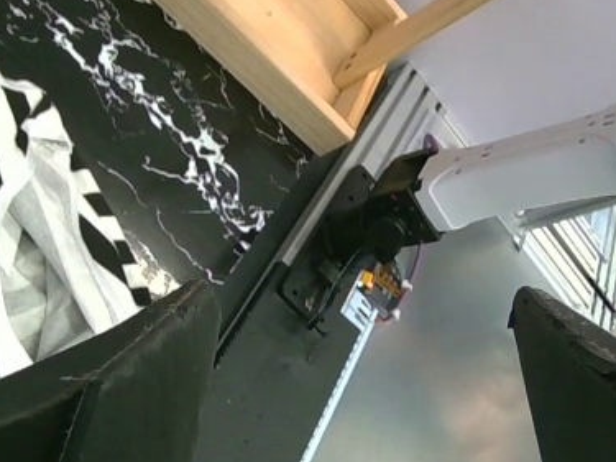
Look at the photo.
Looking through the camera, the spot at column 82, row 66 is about 0.559 m away.
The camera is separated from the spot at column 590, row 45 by 0.750 m.
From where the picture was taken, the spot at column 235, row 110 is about 0.654 m away.
